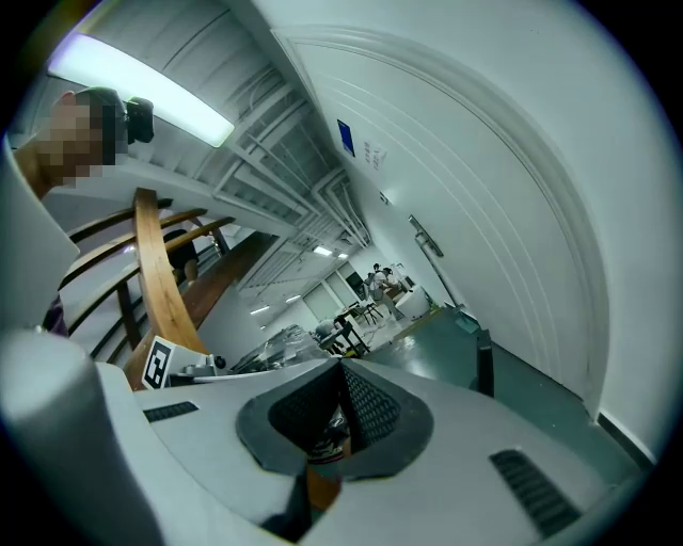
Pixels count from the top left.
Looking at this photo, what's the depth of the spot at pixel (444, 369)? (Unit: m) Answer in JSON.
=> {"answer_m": 1.11}
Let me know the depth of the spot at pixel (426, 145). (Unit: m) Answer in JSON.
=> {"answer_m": 0.44}
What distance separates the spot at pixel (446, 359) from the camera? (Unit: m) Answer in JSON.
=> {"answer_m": 1.20}
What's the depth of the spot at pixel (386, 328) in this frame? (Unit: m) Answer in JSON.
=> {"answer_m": 3.62}
